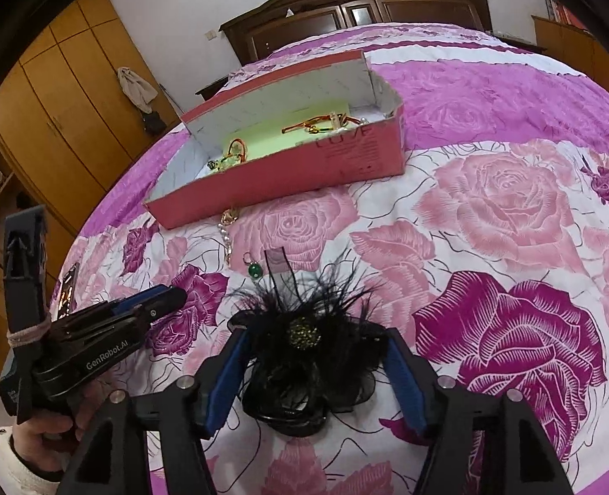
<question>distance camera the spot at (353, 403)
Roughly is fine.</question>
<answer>89 mm.</answer>
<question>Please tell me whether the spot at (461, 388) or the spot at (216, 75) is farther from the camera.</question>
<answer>The spot at (216, 75).</answer>
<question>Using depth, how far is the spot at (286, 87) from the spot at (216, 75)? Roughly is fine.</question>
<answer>2139 mm.</answer>
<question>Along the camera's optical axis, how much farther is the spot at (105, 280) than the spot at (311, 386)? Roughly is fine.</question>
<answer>177 mm.</answer>
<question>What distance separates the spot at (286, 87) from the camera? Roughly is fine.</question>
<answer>276 mm.</answer>
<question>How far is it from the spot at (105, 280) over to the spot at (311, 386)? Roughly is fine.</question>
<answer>330 mm.</answer>
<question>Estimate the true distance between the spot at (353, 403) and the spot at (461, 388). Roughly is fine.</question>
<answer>46 mm.</answer>
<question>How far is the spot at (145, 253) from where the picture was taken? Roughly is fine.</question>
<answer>253 mm.</answer>
